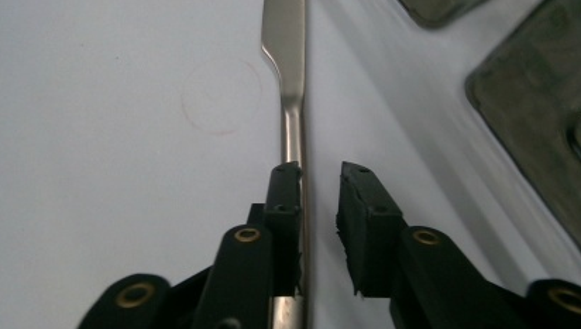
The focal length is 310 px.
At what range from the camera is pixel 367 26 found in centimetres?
14.0

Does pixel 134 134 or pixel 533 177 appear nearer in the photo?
pixel 533 177

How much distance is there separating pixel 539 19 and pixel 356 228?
0.079 metres

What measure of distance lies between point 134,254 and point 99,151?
52 millimetres

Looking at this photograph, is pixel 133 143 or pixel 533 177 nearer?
pixel 533 177

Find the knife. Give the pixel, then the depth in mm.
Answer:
(292, 100), 137 mm

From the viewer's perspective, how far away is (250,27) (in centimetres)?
14.7

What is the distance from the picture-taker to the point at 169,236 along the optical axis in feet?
0.435

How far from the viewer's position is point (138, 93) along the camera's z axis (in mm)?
147

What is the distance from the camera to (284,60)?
0.142 metres

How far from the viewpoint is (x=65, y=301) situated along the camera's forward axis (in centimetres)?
13.3

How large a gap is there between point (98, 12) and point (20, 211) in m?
0.106

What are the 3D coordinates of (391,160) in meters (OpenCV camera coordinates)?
(0.042, -0.002, 0.128)

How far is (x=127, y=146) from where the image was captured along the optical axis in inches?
5.62

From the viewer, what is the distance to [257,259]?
62 mm

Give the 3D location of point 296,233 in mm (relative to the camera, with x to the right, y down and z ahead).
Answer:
(2, 17, 74)

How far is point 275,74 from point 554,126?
10.5 cm
